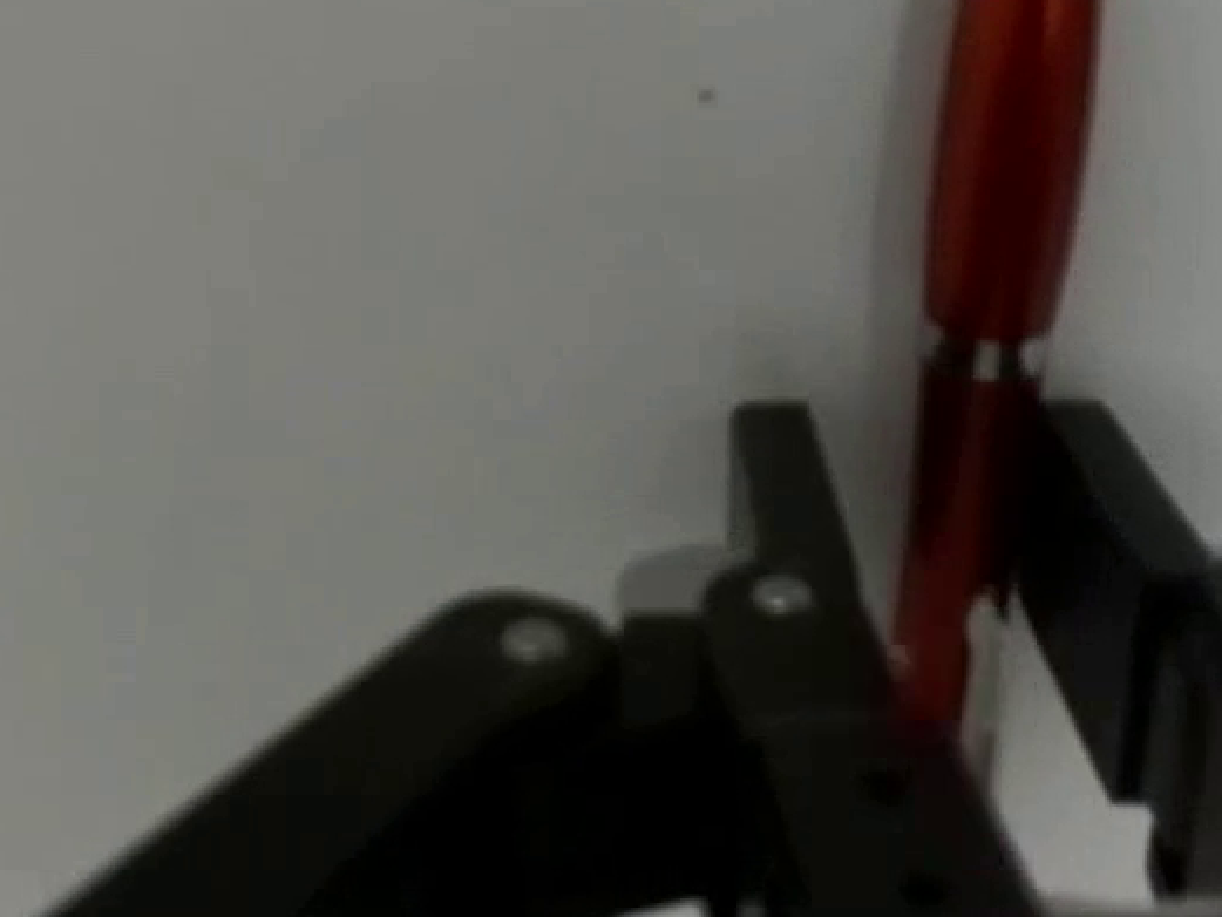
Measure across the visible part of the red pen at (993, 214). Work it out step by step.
Physical size ≈ 1.3 cm
Opposite edges: (928, 206), (1074, 226)
Size in pixels = √((1074 - 928)² + (226 - 206)²) = 147 px
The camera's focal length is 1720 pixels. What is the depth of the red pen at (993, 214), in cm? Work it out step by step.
Distance = focal length × physical size / size in pixels = 1720 × 1.3 / 147 = 15.2 cm
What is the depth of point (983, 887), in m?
0.089
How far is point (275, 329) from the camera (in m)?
0.177
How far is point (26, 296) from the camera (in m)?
0.179
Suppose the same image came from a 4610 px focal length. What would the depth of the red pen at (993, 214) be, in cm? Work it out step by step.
Distance = focal length × physical size / size in pixels = 4610 × 1.3 / 147 = 40.8 cm
